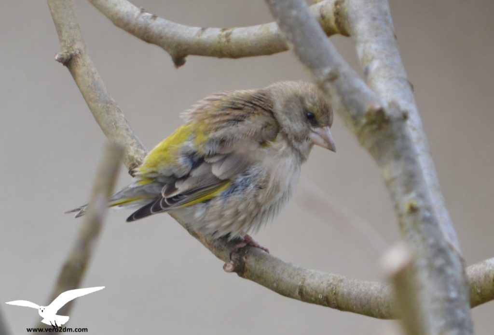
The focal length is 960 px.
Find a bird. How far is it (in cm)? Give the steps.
Pixel: (230, 160)
Opposite edges: (76, 215), (329, 107)
Apparent size = sqrt((329 - 76)^2 + (215 - 107)^2) = 275 px
Real size: about 12.5 cm
Distance from the camera = focal length * real size / apparent size = 960 * 12.5 / 275 = 43.6 cm
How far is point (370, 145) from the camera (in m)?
0.25
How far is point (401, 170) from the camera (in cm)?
24.4
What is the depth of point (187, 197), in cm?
42.4
